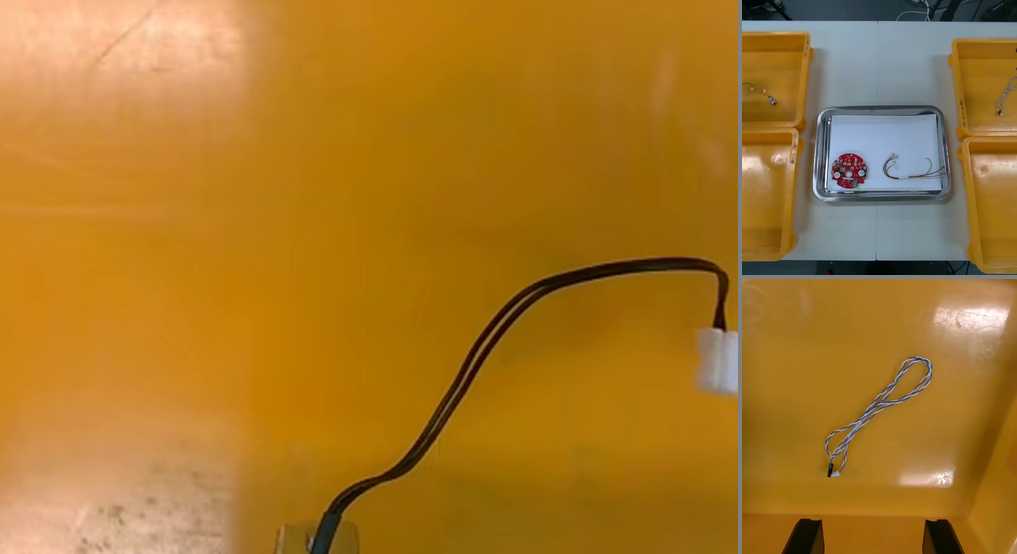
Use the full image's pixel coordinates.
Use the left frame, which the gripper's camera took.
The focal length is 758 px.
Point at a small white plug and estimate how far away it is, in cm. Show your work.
Location: (721, 360)
Edges: (717, 392), (725, 331)
Apparent size = √((725 − 717)² + (392 − 331)²) = 62 px
Physical size ≈ 1.0 cm
Depth = focal length × physical size / apparent size = 758 × 1.0 / 62 = 12.2 cm
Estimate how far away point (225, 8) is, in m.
0.110
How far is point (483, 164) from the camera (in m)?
0.114
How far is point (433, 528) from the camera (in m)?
0.129
